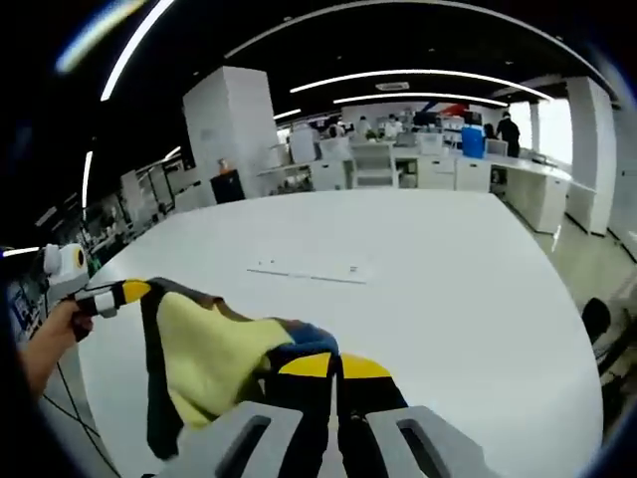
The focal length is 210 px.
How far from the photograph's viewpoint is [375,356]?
25.4cm

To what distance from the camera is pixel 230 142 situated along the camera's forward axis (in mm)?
2266

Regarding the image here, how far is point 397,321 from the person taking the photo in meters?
0.297

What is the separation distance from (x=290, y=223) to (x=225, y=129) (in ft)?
8.179

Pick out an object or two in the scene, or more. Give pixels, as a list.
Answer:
- cloth (211, 344)

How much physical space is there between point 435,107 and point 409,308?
6715 mm

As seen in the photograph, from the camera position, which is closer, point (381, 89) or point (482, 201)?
point (482, 201)

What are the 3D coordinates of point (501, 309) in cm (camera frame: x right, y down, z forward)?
(28.1, 8.7, 25.7)

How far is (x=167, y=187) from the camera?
4181mm

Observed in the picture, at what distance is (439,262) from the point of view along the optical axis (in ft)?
1.288

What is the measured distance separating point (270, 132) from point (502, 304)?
136.71 inches

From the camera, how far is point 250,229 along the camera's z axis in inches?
28.40

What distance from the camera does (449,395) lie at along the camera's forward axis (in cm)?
18.0

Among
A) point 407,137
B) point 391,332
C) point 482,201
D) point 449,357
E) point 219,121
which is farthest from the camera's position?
point 407,137

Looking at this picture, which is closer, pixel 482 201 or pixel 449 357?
pixel 449 357

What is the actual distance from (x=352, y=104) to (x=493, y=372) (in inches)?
279.94

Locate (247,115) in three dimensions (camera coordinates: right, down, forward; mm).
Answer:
(-1167, -1982, 2304)

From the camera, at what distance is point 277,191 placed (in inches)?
109.31
